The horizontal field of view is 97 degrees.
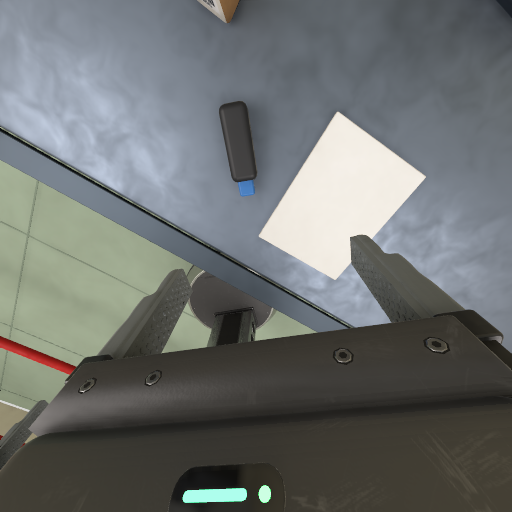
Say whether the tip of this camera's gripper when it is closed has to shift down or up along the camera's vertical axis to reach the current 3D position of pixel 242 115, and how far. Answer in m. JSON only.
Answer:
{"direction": "up", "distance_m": 0.243}

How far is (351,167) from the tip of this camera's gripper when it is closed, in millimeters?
385

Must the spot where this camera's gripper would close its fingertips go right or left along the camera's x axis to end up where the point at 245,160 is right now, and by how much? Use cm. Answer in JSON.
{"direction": "left", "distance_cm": 2.5}

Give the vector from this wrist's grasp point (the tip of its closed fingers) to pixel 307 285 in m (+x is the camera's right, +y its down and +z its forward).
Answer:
(0.123, 0.067, 0.415)

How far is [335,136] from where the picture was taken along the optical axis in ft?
1.379

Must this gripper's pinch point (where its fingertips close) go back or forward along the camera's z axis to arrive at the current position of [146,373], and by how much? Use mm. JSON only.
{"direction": "back", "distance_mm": 89}

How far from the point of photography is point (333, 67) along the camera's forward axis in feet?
1.254

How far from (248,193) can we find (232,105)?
146mm

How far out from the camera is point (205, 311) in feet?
4.214

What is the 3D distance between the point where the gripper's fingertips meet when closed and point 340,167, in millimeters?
377

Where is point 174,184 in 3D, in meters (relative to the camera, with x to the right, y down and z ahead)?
(-0.172, -0.151, 0.477)

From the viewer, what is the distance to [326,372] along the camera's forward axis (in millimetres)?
52

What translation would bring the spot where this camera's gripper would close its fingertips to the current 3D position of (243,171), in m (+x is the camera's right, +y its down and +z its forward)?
(-0.029, -0.163, 0.265)

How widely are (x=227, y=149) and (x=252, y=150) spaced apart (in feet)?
0.147

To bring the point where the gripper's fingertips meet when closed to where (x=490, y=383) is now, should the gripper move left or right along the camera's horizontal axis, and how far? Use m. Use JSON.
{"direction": "right", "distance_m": 0.038}

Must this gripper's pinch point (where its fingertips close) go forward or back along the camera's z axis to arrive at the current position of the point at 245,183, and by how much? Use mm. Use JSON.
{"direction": "forward", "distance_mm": 281}

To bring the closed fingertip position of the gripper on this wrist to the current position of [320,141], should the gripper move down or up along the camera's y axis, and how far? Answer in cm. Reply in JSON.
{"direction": "up", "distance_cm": 22.2}

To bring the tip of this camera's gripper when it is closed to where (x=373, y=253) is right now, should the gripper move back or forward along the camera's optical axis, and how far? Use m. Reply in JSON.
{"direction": "back", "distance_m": 0.037}

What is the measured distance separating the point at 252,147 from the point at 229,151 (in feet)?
0.138

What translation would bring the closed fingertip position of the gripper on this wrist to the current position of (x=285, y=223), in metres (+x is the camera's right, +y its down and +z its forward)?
(0.059, -0.078, 0.343)
